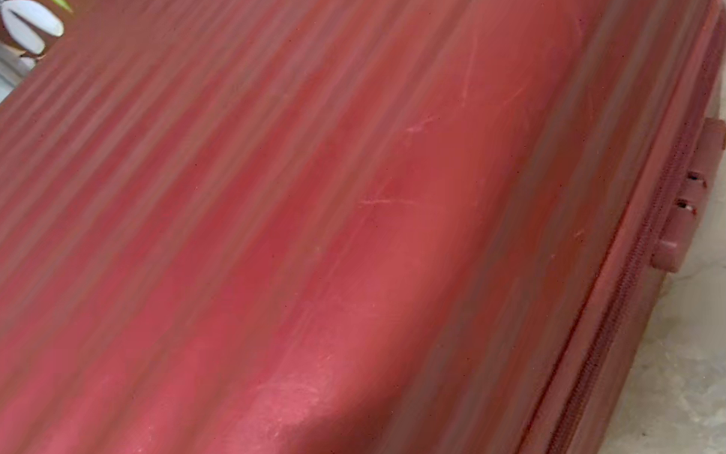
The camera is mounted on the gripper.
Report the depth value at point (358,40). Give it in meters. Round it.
Maybe 0.18 meters.
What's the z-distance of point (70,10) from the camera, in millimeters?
752 millimeters or so.
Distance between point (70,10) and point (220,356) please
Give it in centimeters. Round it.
Just about 77 centimeters.
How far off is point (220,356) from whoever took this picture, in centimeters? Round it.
That's 14 centimeters.
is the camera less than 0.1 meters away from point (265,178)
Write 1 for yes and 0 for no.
0
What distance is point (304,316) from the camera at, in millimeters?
Point (304,316) sits about 134 millimeters away.
